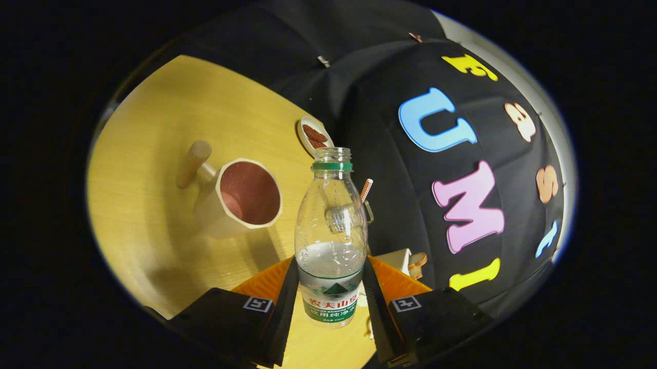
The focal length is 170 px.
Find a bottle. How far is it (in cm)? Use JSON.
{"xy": [331, 221], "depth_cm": 10.9}
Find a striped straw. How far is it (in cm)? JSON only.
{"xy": [368, 182], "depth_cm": 36.4}
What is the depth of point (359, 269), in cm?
11.3
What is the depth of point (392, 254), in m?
0.41
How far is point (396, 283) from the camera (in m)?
0.09
